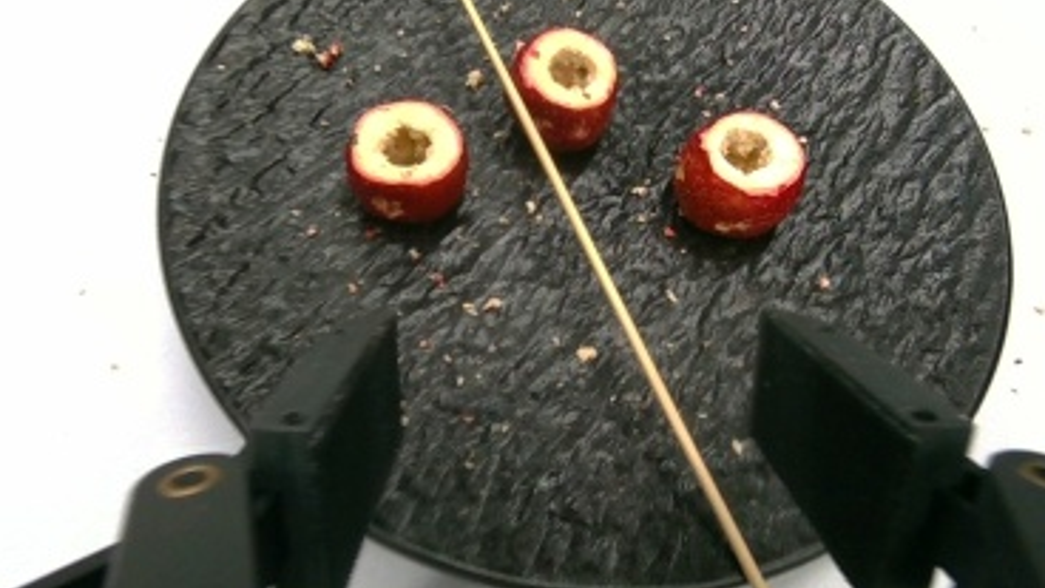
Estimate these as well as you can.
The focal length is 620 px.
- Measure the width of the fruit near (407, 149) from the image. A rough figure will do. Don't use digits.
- three centimetres
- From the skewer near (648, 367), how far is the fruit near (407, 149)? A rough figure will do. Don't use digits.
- eight centimetres
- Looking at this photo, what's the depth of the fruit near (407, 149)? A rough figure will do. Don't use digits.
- fifteen centimetres
